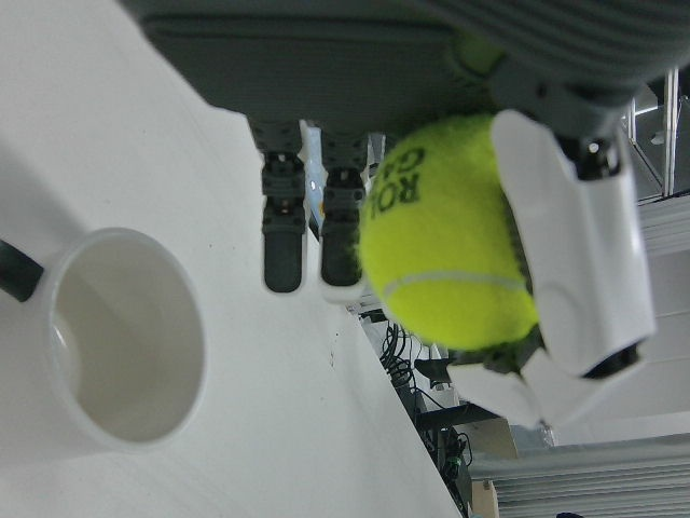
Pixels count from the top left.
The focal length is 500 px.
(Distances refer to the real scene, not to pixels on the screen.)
Input: Estimate the distance that separates the spot at pixel (189, 226) and the spot at pixel (555, 58). Reply in plain English.
Output: Going straight from the spot at pixel (189, 226) to the spot at pixel (555, 58) covers 38.1 cm.
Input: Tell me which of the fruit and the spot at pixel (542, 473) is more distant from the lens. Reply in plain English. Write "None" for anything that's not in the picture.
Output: None
Input: In the actual world, the spot at pixel (35, 17) is how far from the ball near (449, 259)? Reply in plain English. Write "None" for anything that's not in the picture.
Output: The real-world distance between the spot at pixel (35, 17) and the ball near (449, 259) is approximately 32.9 cm.
